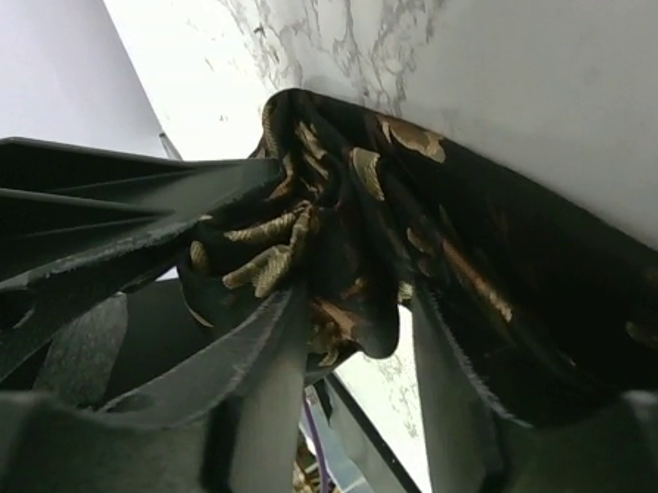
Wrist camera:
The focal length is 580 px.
Pixel column 530, row 211 nearer to the lens than pixel column 433, row 245? Return a boolean.
Answer:
True
Pixel column 197, row 128 nearer to the lens than pixel column 493, row 480? Return a boolean.
Answer:
False
Pixel column 521, row 43 nearer to the lens than pixel column 16, row 205? Return a boolean.
Answer:
True
Find the distance between pixel column 309, row 43 and the camera. I need it in centimeters. Leave out the unit.
Answer:
14.9
